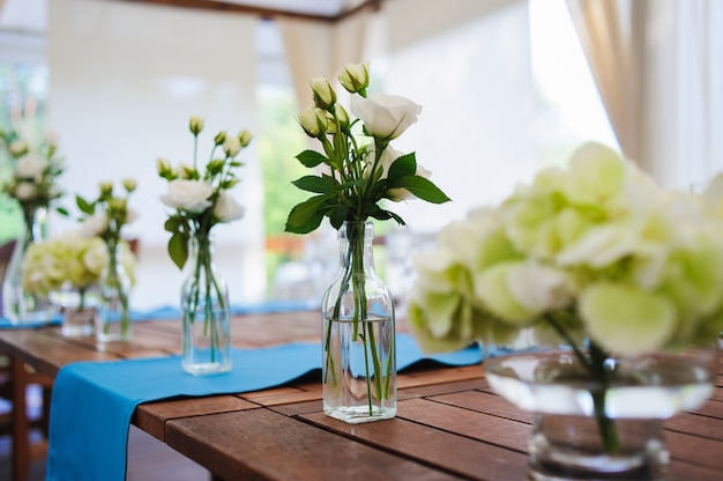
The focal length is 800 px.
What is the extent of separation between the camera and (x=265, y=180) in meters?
9.29

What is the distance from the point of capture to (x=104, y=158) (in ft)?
17.8

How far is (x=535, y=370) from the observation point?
664mm

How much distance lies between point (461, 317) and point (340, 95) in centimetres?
557

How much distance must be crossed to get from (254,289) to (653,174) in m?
3.22

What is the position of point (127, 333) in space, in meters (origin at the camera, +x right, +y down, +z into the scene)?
(-0.58, 0.23, 1.98)

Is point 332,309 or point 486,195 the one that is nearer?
point 332,309

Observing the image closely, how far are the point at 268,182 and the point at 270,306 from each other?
6608 millimetres

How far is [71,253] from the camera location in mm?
2186

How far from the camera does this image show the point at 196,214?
1.46 metres

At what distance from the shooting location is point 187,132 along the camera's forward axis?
5754 mm

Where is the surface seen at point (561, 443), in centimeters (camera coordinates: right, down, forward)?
(16, 16, 65)

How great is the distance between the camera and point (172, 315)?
2.62 metres

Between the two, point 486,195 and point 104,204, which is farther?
point 486,195

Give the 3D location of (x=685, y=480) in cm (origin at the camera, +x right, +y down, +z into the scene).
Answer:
(28, 21, 69)

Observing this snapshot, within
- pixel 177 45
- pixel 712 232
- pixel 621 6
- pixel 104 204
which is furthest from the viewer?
pixel 177 45

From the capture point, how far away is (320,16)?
247 inches

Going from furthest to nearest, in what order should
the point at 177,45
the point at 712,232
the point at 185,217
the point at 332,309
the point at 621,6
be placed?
1. the point at 177,45
2. the point at 621,6
3. the point at 185,217
4. the point at 332,309
5. the point at 712,232

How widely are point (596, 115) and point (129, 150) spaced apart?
10.1 ft

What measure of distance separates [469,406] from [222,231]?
4.96 metres

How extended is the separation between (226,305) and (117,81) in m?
4.47

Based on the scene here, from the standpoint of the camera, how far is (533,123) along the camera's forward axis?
4.49 m
